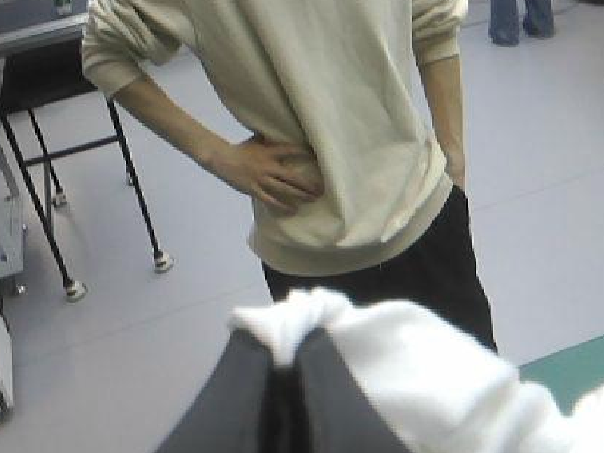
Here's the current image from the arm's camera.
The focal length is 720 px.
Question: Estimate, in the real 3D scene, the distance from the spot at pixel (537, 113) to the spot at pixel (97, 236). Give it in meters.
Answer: Approximately 2.31 m.

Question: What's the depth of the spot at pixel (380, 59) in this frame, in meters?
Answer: Approximately 1.03 m.

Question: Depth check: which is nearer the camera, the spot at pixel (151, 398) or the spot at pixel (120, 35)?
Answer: The spot at pixel (120, 35).

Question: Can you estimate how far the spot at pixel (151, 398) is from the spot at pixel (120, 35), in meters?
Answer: Approximately 1.74 m.

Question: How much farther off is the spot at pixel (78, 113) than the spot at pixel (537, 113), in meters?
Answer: Approximately 0.82 m.

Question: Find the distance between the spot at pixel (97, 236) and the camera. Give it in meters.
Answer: Approximately 3.59 m.

